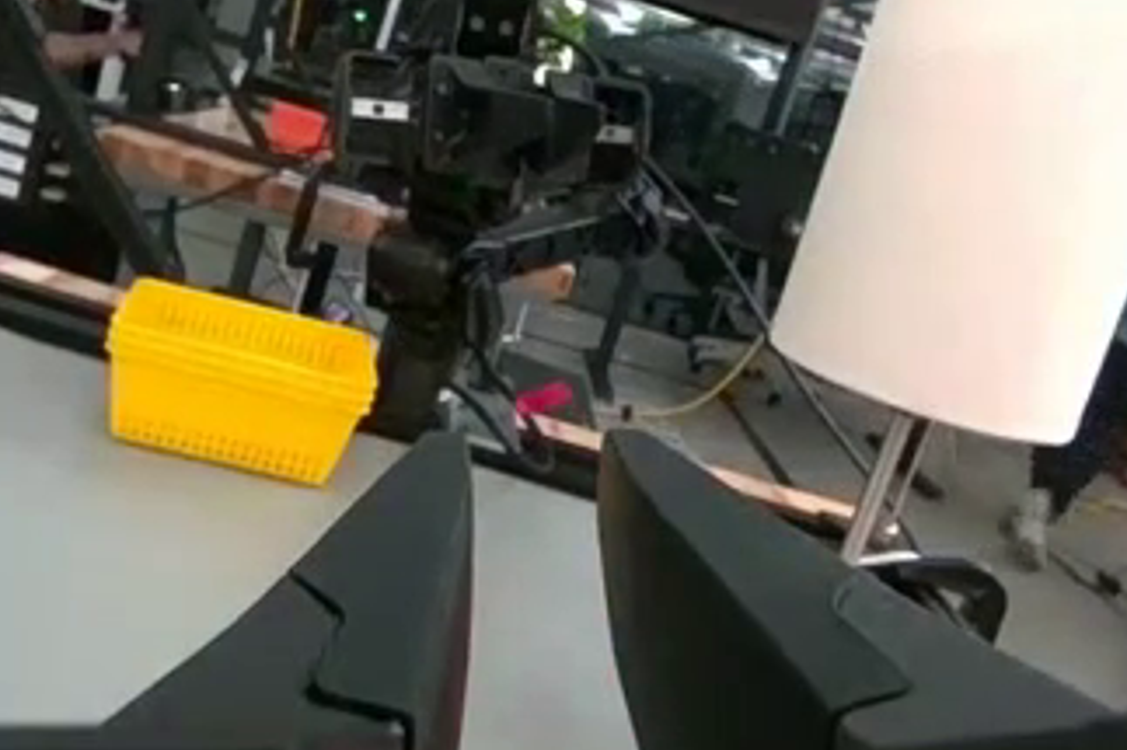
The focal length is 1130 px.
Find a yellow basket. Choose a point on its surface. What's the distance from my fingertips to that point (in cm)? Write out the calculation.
Where the fingertips would meet: pixel (560, 498), depth ≈ 10.9 cm
Yellow basket: pixel (239, 378), depth ≈ 63.6 cm
Forward = object depth − fingertip depth = 63.6 − 10.9 = 52.7 cm
Right of the fingertips ≈ -13.0 cm
Down from the fingertips ≈ 2.2 cm
Distance = √(forward² + right² + down²) = √(52.7² + (-13.0)² + 2.2²) = 54.3 cm
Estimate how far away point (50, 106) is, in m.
0.75
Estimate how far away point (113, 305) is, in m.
0.85
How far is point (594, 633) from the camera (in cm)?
58.7
